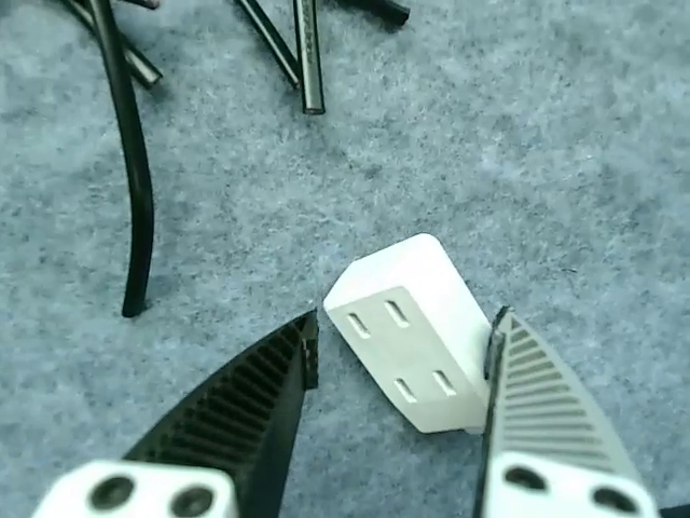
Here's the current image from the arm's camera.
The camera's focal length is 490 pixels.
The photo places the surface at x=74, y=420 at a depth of thirteen centimetres.
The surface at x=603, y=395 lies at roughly fifteen centimetres from the camera.
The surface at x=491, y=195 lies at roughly fourteen centimetres from the camera.
